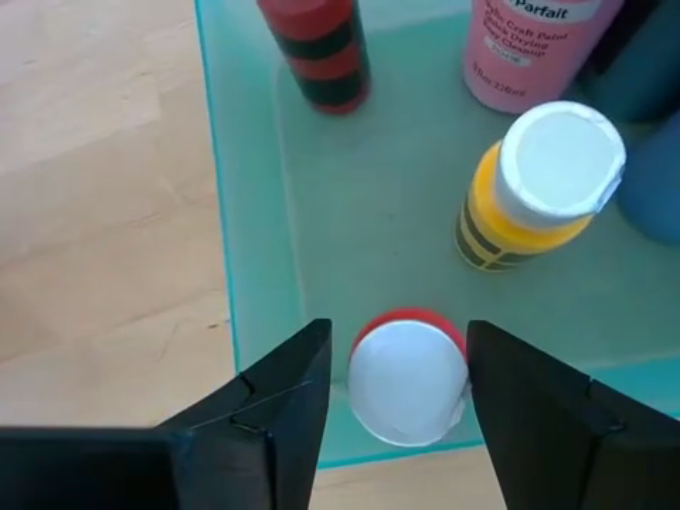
In pixel coordinates with the origin at the top-left and y increasing downward, which has the larger y value: the yellow bottle at (547, 176) or the pink bottle at (531, 36)?

The yellow bottle.

A card covers exactly one half of the image, right or left. Which half must it be if the yellow bottle at (547, 176) is hidden?

Right.

